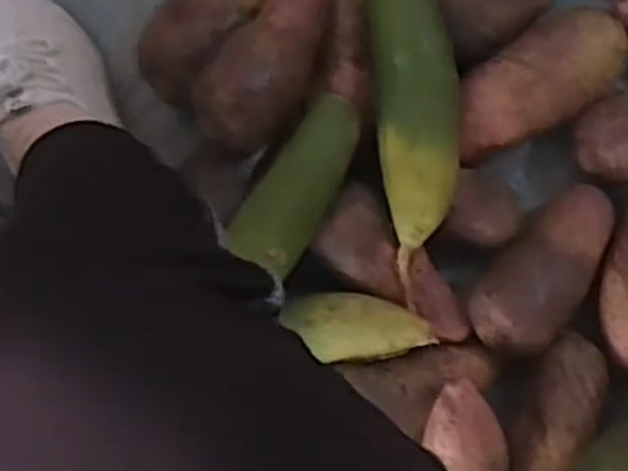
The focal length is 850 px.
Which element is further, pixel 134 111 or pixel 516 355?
pixel 134 111

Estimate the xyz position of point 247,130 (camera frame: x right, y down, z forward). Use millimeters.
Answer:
(-44, -72, 578)

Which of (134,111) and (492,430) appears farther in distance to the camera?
(134,111)

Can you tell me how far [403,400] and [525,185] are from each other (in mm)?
207

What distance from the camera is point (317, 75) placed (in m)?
0.612

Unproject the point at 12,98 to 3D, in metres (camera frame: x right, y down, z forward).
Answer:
(-0.207, -0.095, 0.592)

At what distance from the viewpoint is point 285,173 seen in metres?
0.580

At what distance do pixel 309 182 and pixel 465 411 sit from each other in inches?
7.50

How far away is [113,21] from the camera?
715 millimetres

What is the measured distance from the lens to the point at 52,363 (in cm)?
29.1

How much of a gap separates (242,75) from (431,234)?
175 mm

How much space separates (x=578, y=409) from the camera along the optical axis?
59.6 centimetres

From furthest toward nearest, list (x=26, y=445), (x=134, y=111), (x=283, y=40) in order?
(x=134, y=111) > (x=283, y=40) > (x=26, y=445)

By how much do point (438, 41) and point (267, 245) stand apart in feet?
0.607

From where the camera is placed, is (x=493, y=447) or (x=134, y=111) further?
(x=134, y=111)

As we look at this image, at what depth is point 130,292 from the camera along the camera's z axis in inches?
12.02

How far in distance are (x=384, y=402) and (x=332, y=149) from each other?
18.2 centimetres

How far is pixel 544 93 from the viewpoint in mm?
619

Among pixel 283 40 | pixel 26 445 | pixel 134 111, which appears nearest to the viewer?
pixel 26 445

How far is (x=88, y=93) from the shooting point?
25.36 inches

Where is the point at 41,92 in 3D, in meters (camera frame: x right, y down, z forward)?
(-0.188, -0.101, 0.597)

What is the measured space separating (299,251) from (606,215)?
234 mm

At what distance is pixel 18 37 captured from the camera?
2.065 ft
